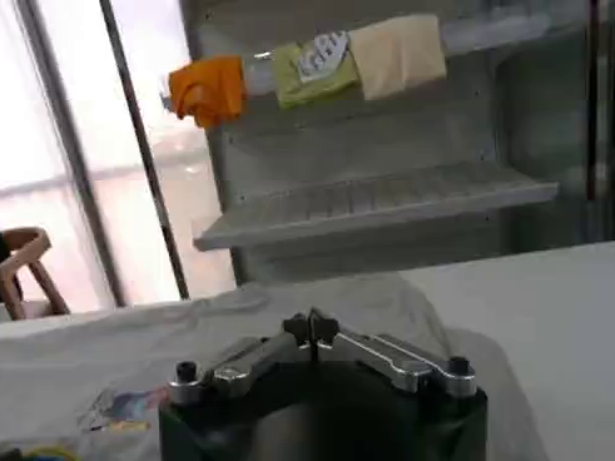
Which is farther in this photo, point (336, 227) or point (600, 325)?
point (336, 227)

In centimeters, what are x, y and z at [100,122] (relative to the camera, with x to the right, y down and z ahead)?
(-83.6, -43.7, 165.8)

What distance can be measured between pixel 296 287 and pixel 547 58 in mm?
1009

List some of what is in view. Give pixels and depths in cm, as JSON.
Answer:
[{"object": "shirt", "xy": [145, 357], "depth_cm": 40.8}]

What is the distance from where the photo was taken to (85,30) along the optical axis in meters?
1.562

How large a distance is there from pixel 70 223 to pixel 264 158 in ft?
3.411

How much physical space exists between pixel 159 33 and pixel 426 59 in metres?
1.054

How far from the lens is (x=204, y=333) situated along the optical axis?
434 mm

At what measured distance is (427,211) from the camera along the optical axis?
1.002 metres

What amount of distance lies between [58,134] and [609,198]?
188.6 cm

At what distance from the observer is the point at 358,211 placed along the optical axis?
1054 mm

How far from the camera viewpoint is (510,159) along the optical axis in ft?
4.121

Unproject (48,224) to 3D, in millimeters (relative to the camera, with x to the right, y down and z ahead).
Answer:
(-1178, -25, 1847)

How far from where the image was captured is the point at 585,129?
0.841 metres

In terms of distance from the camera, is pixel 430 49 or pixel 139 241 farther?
pixel 139 241

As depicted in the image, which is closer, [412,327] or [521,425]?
[521,425]

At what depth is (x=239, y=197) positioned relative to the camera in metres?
1.424

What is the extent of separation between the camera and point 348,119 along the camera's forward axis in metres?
1.324
